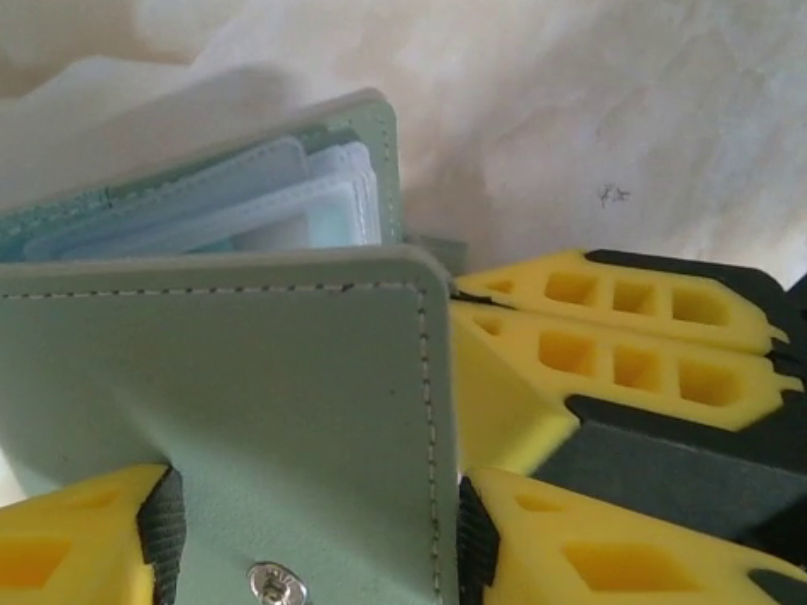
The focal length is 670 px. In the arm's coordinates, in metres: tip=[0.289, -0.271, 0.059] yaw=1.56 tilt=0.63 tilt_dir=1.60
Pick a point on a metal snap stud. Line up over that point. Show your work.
Metal snap stud: pixel (278, 588)
Going straight down, the gripper lands at: (316, 498)
Offset right in the image ≈ -0.005 m
Offset up in the image ≈ -0.018 m
Image right, in the arm's axes = (cos(yaw), sin(yaw)) = (cos(1.56), sin(1.56)) = (0.011, 1.000)
Image up, in the arm's axes = (-sin(yaw), cos(yaw)) = (-1.000, 0.011)
Move = offset right * image right + offset up * image up = -0.005 * (0.011, 1.000) + (-0.018) * (-1.000, 0.011) = (0.018, -0.005) m
New position = tip + move = (0.289, -0.271) + (0.018, -0.005) = (0.307, -0.276) m
Length of the move = sqrt(0.018^2 + (-0.005)^2) = 0.019 m
Lined up already (within 0.02 m)? 0.019 < 0.02, so yes
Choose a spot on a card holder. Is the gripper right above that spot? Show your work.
Card holder: pixel (282, 377)
Going straight down, the gripper lands at: (316, 498)
Offset right in the image ≈ -0.005 m
Offset up in the image ≈ 0.023 m
Image right, in the arm's axes = (cos(yaw), sin(yaw)) = (cos(1.56), sin(1.56)) = (0.011, 1.000)
Image up, in the arm's axes = (-sin(yaw), cos(yaw)) = (-1.000, 0.011)
Move = offset right * image right + offset up * image up = -0.005 * (0.011, 1.000) + 0.023 * (-1.000, 0.011) = (-0.023, -0.005) m
New position = tip + move = (0.289, -0.271) + (-0.023, -0.005) = (0.266, -0.276) m
Length of the move = sqrt((-0.023)^2 + (-0.005)^2) = 0.024 m
Lined up (within 0.02 m)? 0.024 >= 0.02, so no
